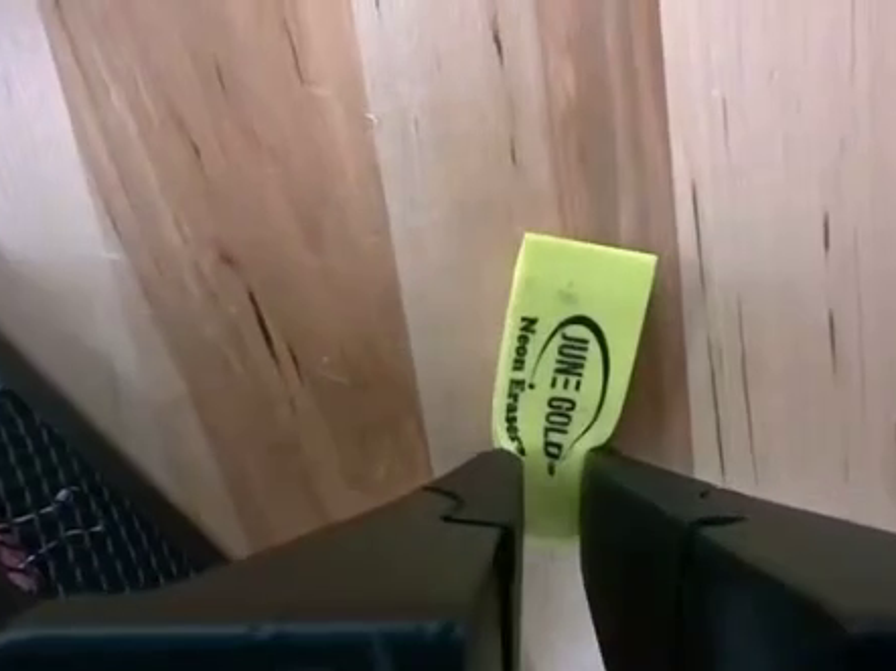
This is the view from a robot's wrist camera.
Q1. In the real world, how long is the yellow eraser at 580,292 in millimetres?
A1. 46 mm

Q2. Hey, how wide's the yellow eraser at 580,292 in millimetres?
A2. 19 mm

Q3. What distance is the yellow eraser at 580,292 from the camera at in millimetres?
A3. 94 mm

